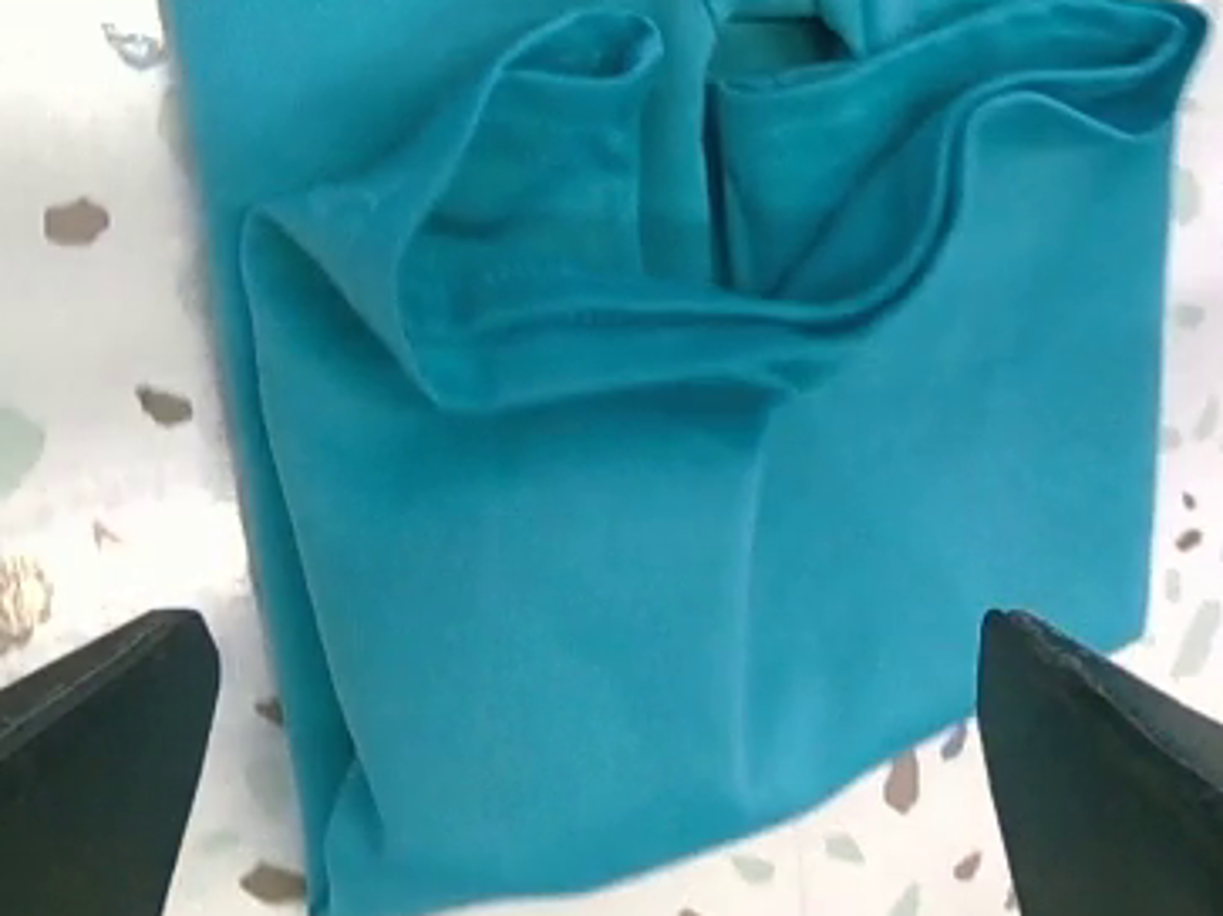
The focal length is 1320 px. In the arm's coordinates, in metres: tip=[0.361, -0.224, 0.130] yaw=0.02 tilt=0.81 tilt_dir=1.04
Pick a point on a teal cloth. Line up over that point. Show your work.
Teal cloth: pixel (682, 122)
Going straight down, the gripper lands at: (345, 472)
Error right in the picture: about 0.070 m
Error up in the picture: about 0.063 m
Picture right, in the arm's axes = (cos(yaw), sin(yaw)) = (cos(0.02), sin(0.02)) = (1.000, 0.020)
Picture up, in the arm's axes = (-sin(yaw), cos(yaw)) = (-0.020, 1.000)
Move = error right * picture right + error up * picture up = 0.070 * (1.000, 0.020) + 0.063 * (-0.020, 1.000) = (0.069, 0.064) m
Goal = tip + move = (0.361, -0.224) + (0.069, 0.064) = (0.430, -0.160) m
Length of the move = sqrt(0.069^2 + 0.064^2) = 0.094 m
Already lined up (within 0.02 m)? 0.094 >= 0.02, so no
